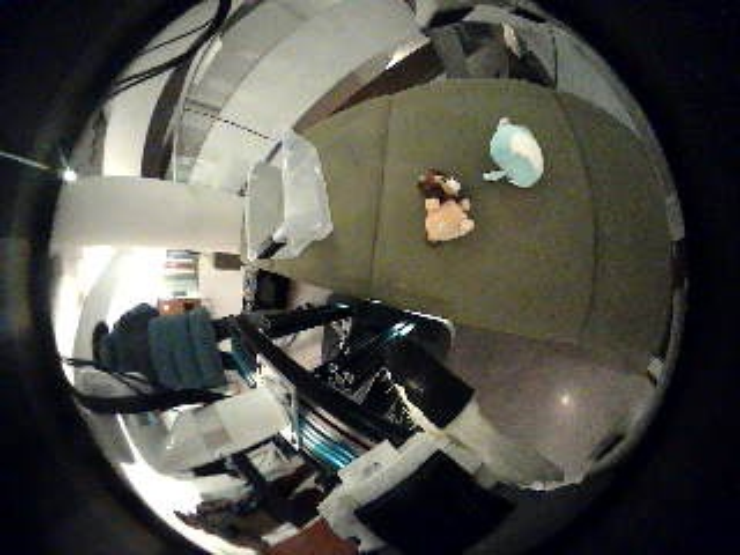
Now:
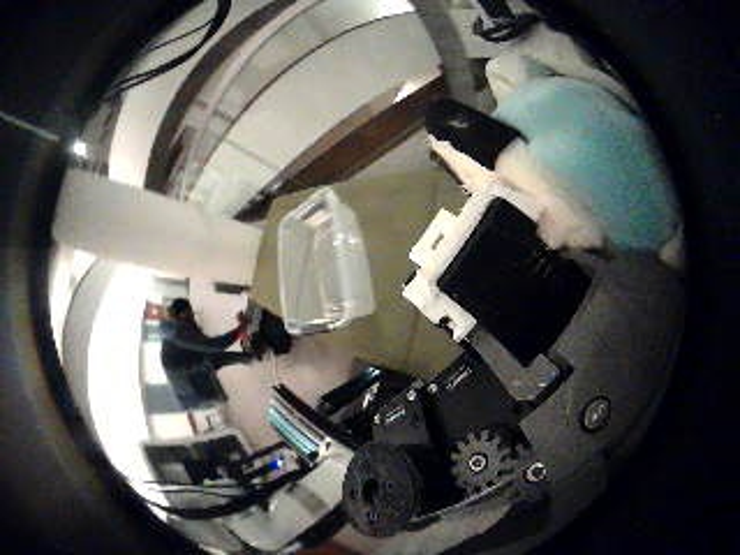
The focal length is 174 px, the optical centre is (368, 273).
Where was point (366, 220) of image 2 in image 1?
[328, 153]
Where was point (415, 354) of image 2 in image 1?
[377, 274]
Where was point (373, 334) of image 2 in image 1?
[336, 259]
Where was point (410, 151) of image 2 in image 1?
hidden
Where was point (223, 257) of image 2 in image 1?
[214, 226]
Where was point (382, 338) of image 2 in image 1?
[344, 262]
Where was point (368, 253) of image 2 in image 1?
[330, 179]
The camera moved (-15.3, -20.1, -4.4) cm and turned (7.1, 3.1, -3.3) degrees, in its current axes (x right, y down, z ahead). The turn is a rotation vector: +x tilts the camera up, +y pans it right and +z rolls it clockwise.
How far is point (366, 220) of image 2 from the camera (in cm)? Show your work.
In image 1: (328, 153)
Lens distortion: too large to triangulate
Depth ≈ 68.1 cm
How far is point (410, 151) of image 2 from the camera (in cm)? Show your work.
In image 1: hidden, so can't triangulate
Depth ≈ 392.5 cm
